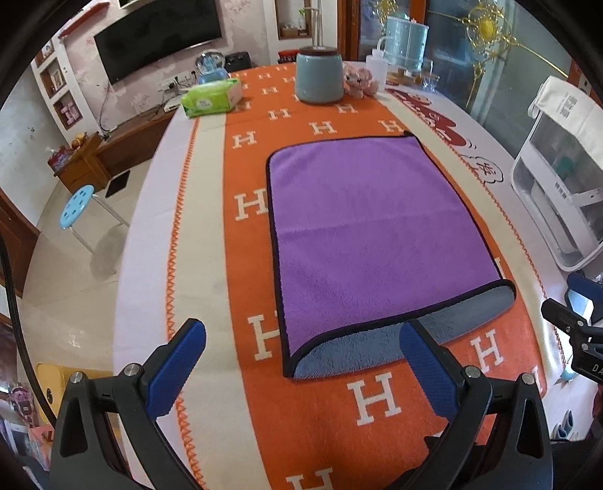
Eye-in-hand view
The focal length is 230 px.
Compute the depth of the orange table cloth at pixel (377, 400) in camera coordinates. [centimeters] 18.1 cm
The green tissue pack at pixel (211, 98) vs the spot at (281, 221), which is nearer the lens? The spot at (281, 221)
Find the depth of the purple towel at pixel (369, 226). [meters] 0.273 m
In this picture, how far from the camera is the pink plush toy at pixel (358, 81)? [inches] 17.5 in
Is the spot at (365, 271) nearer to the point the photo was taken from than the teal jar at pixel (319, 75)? Yes
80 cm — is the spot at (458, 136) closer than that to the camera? Yes
